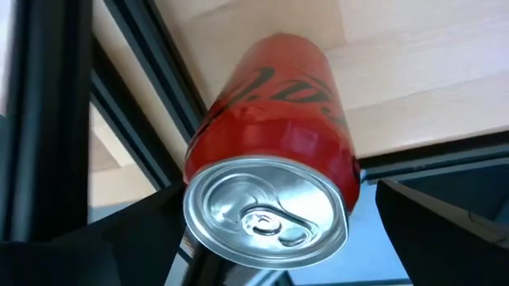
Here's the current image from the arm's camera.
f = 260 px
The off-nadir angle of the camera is 36°.
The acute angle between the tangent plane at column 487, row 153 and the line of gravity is 87°.
